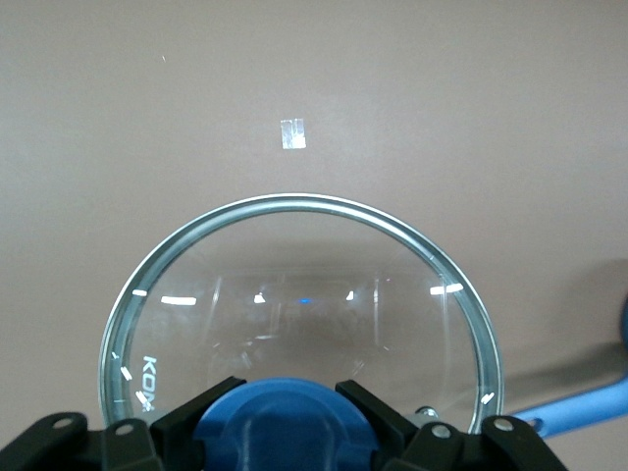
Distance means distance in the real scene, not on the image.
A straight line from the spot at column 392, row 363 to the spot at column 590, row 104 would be 33cm long.
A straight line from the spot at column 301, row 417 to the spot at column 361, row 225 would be 23cm long.
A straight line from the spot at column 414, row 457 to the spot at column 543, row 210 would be 38cm long.
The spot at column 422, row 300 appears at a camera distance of 36cm.
